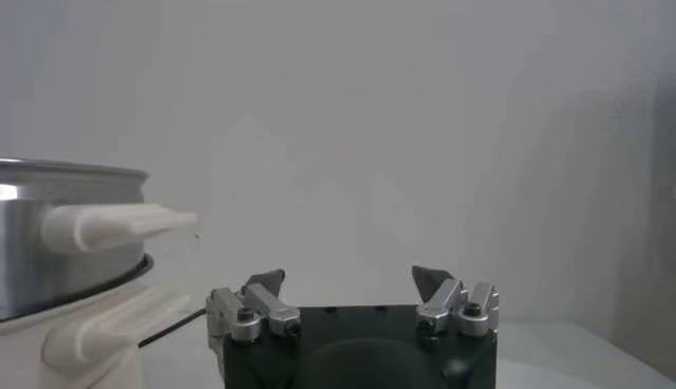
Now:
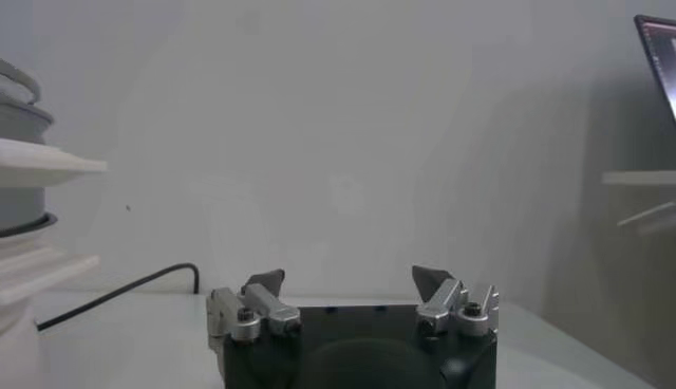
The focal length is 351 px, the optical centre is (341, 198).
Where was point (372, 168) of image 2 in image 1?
[421, 192]
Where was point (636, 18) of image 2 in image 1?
out of view
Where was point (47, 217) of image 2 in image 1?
[145, 259]
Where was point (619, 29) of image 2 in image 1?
out of view
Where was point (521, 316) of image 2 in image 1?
[587, 341]
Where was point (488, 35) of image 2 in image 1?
[534, 53]
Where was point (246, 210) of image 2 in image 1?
[302, 237]
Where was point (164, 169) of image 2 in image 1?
[227, 202]
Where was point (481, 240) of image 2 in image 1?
[537, 260]
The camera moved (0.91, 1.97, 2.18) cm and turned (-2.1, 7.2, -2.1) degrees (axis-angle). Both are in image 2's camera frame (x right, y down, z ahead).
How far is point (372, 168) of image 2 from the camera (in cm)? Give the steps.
In image 1: (421, 192)
Lens distortion: small
Corrected for the turn = (421, 192) rotated by (2.1, -7.2, 2.1) degrees = (376, 181)
Parallax in y = 181 - 168 = 13 px
Pixels from centre = 181 - 198 = -17 px
Depth = (focal length * move down - pixels from centre * move ahead) / parallax = (351 * 1.97 - (-17) * 2.18) / 13 = (691.47 - (-37.06)) / 13 = 728.53 / 13 = 56.0 cm
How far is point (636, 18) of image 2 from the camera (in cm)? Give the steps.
In image 1: out of view, so can't triangulate
Depth by eye ≈ 54.1 cm
